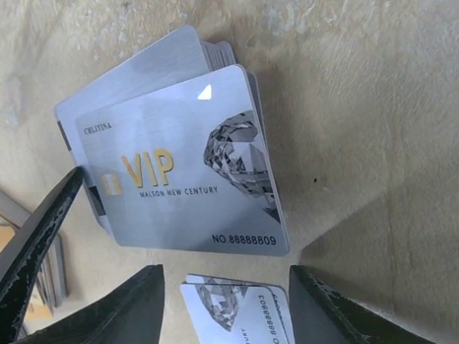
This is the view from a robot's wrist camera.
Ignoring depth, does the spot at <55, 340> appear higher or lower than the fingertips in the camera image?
lower
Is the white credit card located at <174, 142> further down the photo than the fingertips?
no
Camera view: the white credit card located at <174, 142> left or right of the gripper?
left
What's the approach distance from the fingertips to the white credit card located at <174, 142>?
~22 mm
